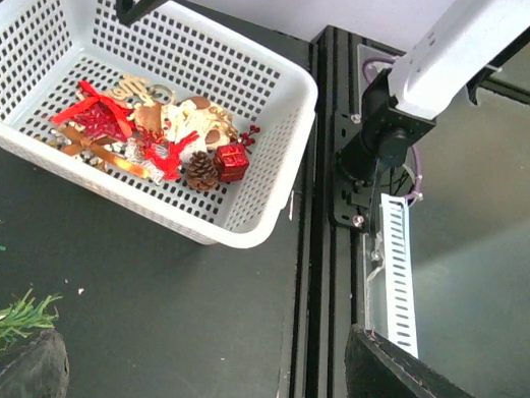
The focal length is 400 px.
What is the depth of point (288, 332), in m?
0.448
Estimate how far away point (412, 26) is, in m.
0.712
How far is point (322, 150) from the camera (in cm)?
58.1
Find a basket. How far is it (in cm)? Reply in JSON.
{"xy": [13, 70], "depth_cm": 44.1}
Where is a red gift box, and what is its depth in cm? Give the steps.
Position in the image: (230, 160)
Endpoints: (226, 144), (237, 180)
Apparent size = sqrt((237 - 226)^2 + (180 - 144)^2) = 38 px
Real size: about 4.6 cm
Distance from the camera = focal length * real size / apparent size = 400 * 4.6 / 38 = 48.4 cm
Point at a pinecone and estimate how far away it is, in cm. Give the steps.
Position in the image: (200, 172)
Endpoints: (202, 152), (202, 191)
Apparent size = 191 - 152 = 39 px
Real size: about 4.6 cm
Distance from the camera = focal length * real size / apparent size = 400 * 4.6 / 39 = 47.2 cm
